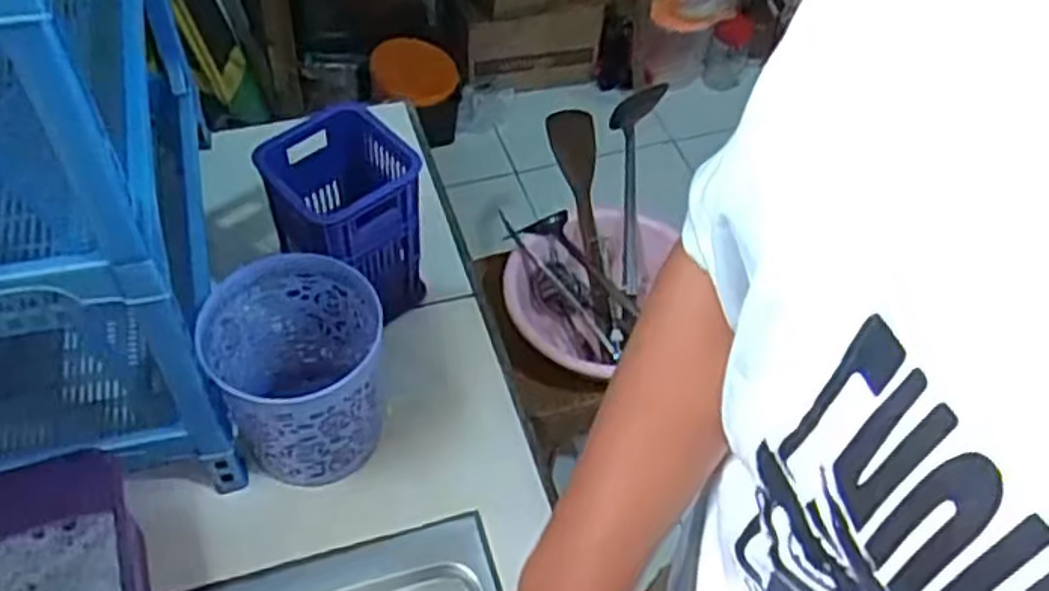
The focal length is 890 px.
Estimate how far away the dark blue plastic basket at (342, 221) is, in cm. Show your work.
Edge pixels: (384, 123), (384, 322)
Actual size ~ 16.3 cm
Size in pixels = 322 - 123 = 199 px
Distance = focal length * actual size / size in pixels = 890 * 16.3 / 199 = 72.9 cm
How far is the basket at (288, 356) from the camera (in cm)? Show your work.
Edge pixels: (291, 252), (291, 485)
Actual size ~ 17.4 cm
Size in pixels = 485 - 252 = 233 px
Distance = focal length * actual size / size in pixels = 890 * 17.4 / 233 = 66.5 cm
